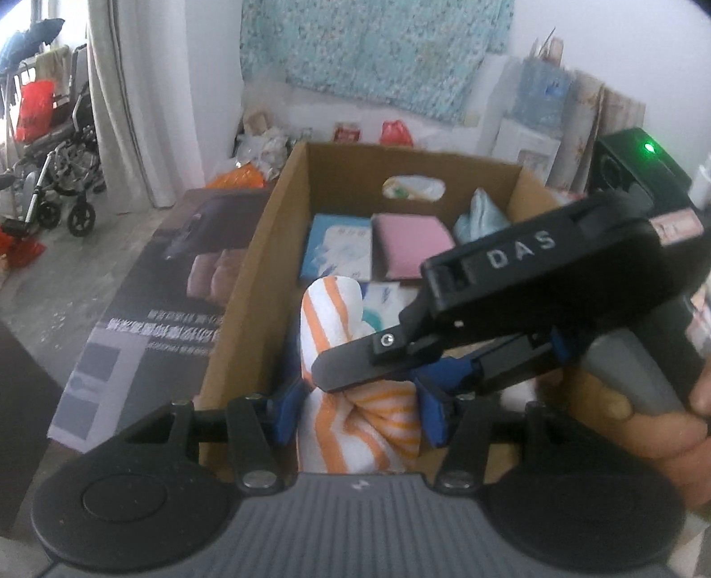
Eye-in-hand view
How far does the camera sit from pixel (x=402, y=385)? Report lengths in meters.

about 0.137 meters

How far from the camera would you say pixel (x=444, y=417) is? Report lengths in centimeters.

about 10.1 centimeters

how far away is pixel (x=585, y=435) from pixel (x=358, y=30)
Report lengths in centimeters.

about 183.1 centimeters

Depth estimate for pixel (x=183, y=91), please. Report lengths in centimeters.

about 104.9 centimeters

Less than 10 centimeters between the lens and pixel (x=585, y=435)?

yes

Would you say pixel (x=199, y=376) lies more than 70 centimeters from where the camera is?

no

